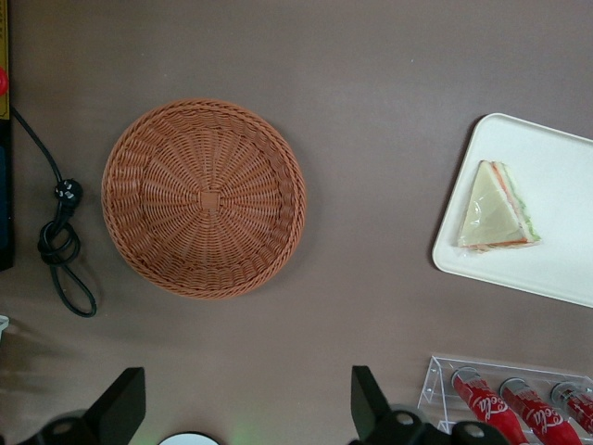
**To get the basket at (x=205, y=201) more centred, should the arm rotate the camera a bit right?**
No

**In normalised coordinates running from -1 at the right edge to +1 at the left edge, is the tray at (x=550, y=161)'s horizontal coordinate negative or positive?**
Negative

